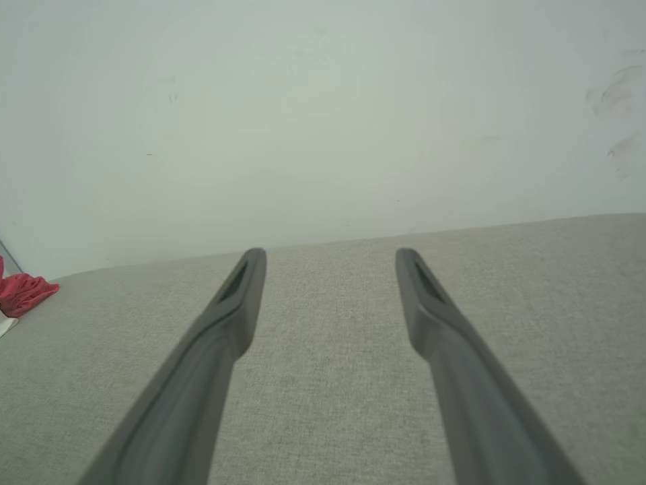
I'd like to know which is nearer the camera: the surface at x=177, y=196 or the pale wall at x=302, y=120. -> The pale wall at x=302, y=120, by the look of it.
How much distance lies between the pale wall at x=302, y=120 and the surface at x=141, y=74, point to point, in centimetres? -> Around 32.1 cm.
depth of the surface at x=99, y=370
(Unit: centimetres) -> It's about 33.5 cm away.
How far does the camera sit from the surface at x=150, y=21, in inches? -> The depth is 22.2 in.
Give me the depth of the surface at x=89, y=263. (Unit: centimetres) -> Roughly 89.0 cm from the viewpoint.
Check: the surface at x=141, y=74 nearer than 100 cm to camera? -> yes
